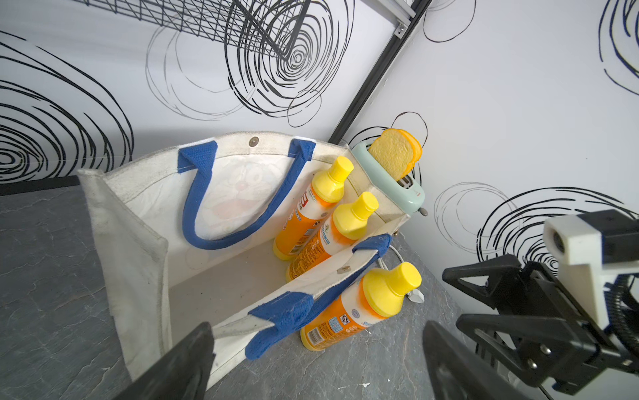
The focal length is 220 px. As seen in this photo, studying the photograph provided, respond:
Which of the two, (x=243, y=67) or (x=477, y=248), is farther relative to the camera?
(x=477, y=248)

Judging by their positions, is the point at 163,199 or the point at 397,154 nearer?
the point at 163,199

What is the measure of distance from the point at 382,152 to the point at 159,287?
52.7 centimetres

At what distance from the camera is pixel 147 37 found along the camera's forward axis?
0.32 meters

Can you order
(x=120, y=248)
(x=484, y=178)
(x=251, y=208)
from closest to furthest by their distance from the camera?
(x=120, y=248)
(x=251, y=208)
(x=484, y=178)

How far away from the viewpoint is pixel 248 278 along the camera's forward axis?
0.39 m

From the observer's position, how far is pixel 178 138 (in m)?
0.46

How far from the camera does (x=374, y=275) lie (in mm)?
271

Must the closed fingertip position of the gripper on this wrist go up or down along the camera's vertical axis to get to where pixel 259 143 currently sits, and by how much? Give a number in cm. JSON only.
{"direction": "up", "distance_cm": 12.0}

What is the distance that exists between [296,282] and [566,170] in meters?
0.65

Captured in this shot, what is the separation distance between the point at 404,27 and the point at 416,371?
31.11 inches

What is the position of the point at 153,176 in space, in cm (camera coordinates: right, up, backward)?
(-13.8, 2.1, -18.8)

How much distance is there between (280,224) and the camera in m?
0.42

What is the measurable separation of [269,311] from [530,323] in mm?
226

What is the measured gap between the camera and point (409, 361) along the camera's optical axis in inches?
18.28

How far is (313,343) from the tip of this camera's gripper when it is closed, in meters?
0.30

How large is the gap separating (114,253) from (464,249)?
2.561 ft

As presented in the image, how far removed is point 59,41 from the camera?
10.81 inches

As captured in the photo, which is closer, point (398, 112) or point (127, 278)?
point (127, 278)

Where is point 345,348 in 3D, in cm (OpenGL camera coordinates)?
(5.3, -25.2, -41.3)

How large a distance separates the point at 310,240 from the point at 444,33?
0.62 m

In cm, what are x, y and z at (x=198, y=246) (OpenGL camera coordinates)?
(-16.1, -5.5, -30.2)

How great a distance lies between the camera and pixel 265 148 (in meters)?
0.29

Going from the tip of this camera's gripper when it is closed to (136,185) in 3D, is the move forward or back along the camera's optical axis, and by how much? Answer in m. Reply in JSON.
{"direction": "forward", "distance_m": 0.080}

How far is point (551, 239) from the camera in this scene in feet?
0.65

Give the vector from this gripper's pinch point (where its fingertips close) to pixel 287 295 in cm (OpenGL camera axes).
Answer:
(-2.5, -2.2, -9.0)

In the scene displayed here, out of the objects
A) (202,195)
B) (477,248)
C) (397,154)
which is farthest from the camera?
(477,248)
